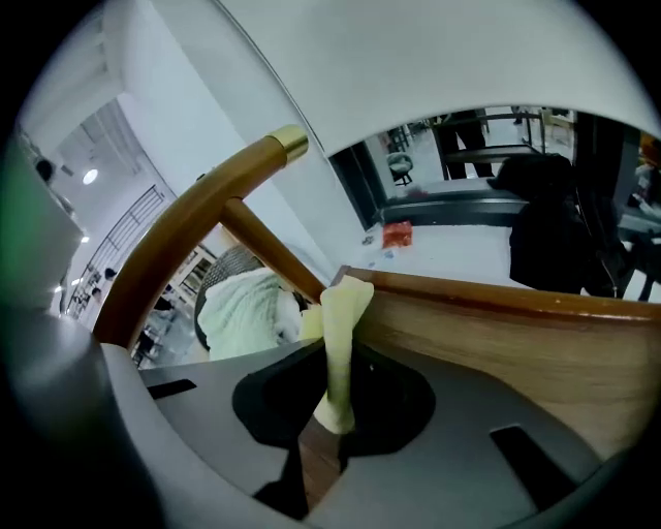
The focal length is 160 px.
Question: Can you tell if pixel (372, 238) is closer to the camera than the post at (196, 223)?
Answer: No.

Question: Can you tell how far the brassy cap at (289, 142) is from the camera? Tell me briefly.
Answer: It's about 3.8 inches away.

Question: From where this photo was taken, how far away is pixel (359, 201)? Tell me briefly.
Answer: The camera is 24.2 inches from pixel (359, 201).

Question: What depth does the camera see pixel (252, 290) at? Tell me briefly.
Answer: Estimated at 19.7 inches.

